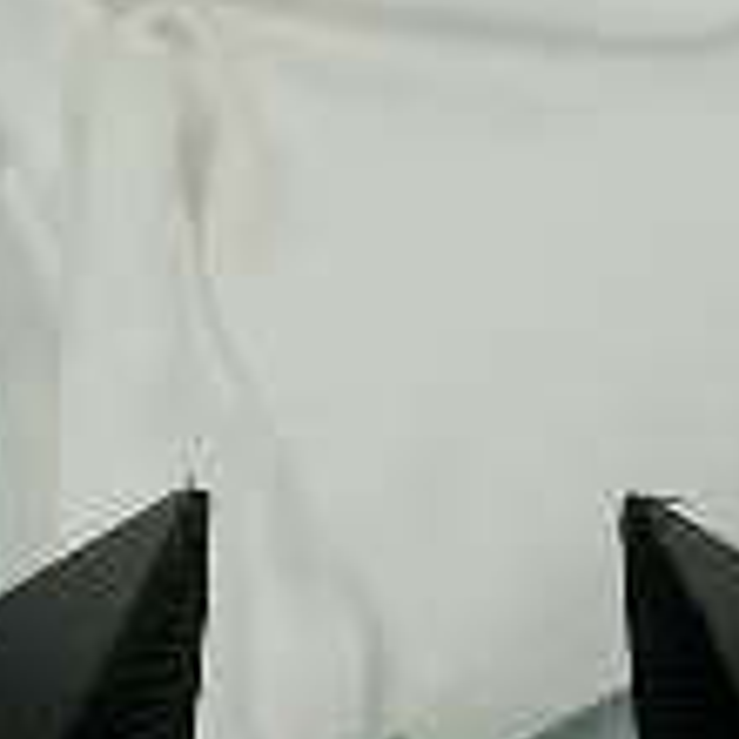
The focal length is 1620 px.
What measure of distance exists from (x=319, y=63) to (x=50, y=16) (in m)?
0.058

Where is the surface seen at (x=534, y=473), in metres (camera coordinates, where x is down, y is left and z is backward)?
(0.024, -0.037, -0.367)

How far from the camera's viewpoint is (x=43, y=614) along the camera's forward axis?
0.095m

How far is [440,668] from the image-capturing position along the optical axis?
1.169 feet

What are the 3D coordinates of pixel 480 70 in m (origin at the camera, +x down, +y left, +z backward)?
(-0.068, -0.025, -0.362)

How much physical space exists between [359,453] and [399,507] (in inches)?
0.60

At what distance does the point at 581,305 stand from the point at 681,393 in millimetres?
34

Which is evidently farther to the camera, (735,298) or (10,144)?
(735,298)

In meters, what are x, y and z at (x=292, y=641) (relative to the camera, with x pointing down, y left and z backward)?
(0.057, 0.016, -0.342)

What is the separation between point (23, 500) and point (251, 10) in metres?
0.112

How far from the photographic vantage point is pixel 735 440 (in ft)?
1.280

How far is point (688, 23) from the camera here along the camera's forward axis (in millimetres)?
384

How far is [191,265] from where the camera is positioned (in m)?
0.334

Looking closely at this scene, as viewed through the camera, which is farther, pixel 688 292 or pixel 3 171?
pixel 688 292

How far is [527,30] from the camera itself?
367 millimetres

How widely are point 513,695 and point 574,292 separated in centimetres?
9.3

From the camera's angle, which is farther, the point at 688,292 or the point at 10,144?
the point at 688,292

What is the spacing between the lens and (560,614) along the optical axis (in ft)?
1.211

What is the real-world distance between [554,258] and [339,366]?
0.195 feet

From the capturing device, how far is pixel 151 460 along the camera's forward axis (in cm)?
32.9

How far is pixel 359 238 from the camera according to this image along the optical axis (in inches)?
13.79
